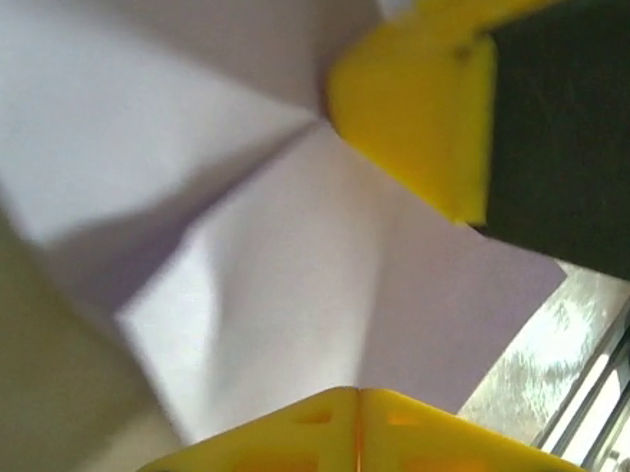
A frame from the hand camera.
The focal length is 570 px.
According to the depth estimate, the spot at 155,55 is 9.6 centimetres from the camera.
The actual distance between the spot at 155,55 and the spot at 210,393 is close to 6.5 centimetres.
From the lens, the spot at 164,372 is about 10.8 centimetres away.
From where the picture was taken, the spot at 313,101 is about 11.9 centimetres away.
